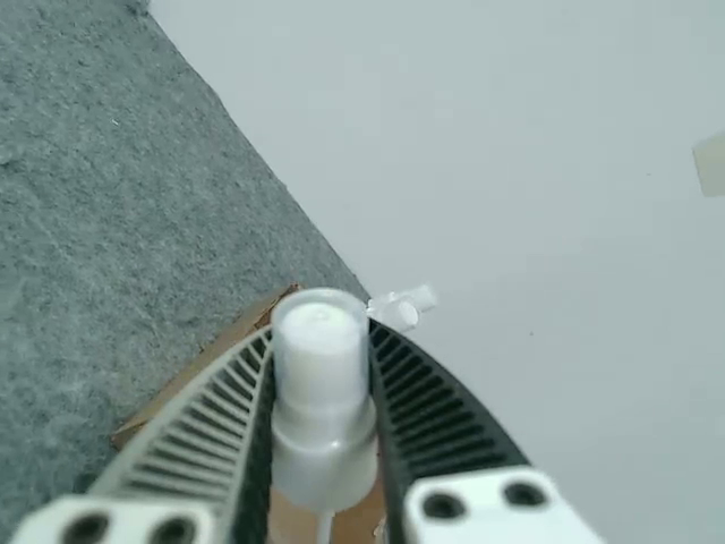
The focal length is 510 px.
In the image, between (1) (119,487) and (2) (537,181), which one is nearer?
(1) (119,487)

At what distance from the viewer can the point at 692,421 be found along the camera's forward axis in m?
0.574

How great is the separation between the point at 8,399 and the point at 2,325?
38 millimetres

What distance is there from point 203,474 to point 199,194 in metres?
0.387

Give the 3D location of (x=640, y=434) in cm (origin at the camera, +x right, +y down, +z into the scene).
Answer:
(32.6, 18.4, 60.3)

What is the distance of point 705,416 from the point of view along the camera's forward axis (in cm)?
56.6

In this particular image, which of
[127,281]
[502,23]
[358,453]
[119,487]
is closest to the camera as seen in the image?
[119,487]

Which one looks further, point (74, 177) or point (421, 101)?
point (421, 101)

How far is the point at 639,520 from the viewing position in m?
0.672

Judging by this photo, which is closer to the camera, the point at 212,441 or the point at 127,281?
the point at 212,441

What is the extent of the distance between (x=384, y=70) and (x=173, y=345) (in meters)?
0.339

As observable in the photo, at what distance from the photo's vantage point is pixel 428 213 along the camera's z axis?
0.572 metres

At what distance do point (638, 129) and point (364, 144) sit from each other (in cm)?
26.5

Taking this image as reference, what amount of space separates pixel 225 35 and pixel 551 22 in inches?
12.44

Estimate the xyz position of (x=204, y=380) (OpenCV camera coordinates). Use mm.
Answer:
(-33, 21, 106)

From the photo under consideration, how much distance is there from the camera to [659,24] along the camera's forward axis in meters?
0.418

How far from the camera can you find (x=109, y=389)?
28.6cm

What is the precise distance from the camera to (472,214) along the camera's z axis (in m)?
0.555

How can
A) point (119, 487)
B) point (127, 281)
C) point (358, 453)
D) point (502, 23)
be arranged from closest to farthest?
point (119, 487), point (358, 453), point (127, 281), point (502, 23)

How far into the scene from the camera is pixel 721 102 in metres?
0.418

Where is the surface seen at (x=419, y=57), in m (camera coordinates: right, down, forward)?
(0.055, -0.214, 0.498)

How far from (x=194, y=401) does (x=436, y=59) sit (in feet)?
1.545

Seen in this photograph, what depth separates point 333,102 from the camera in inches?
21.55
